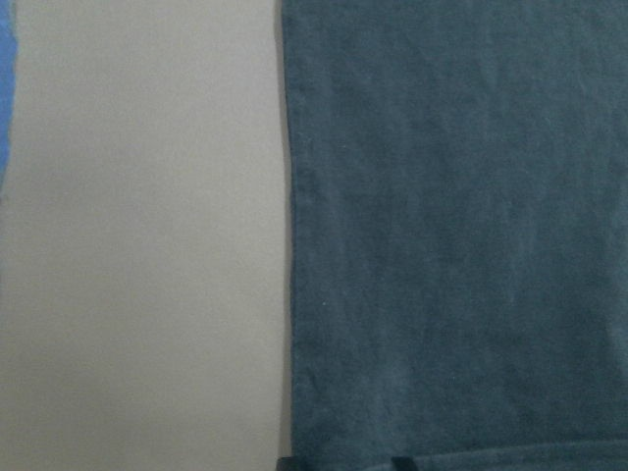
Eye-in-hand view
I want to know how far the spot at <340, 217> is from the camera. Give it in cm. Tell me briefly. Approximately 17.8 cm.
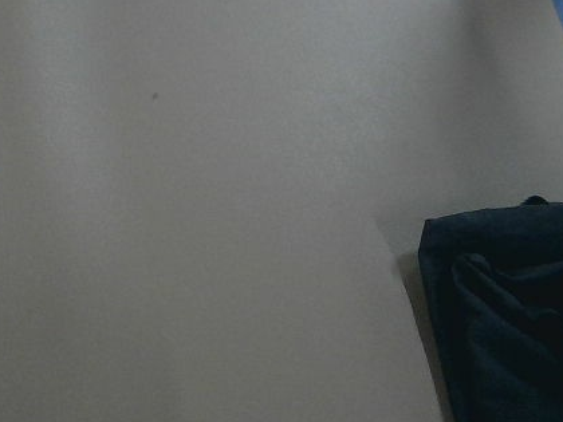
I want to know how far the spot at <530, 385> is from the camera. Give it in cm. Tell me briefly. Approximately 28.2 cm.
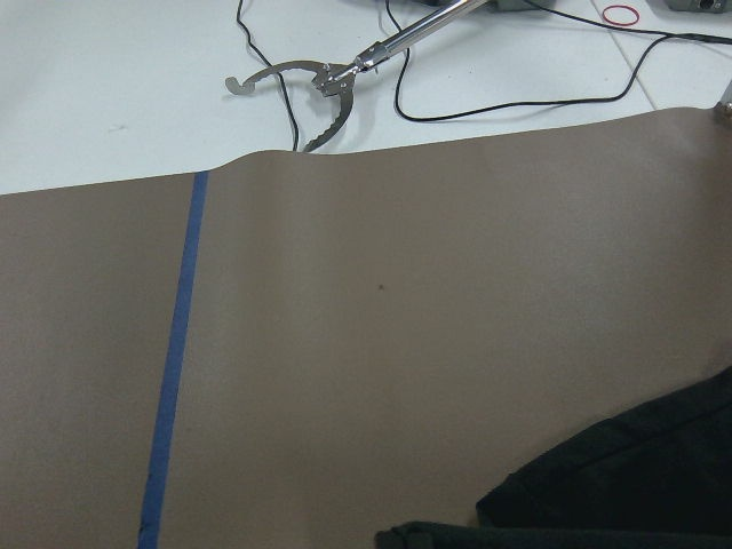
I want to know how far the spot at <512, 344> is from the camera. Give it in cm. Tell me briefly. Approximately 28.9 cm.
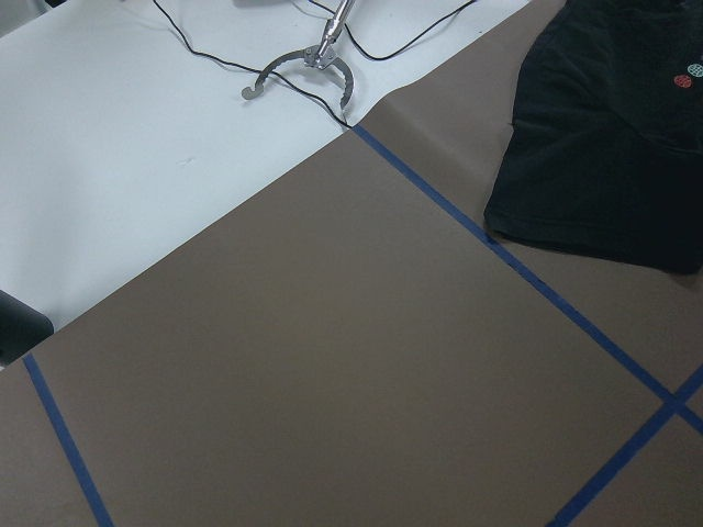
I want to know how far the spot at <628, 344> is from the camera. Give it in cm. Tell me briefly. Approximately 42.5 cm.
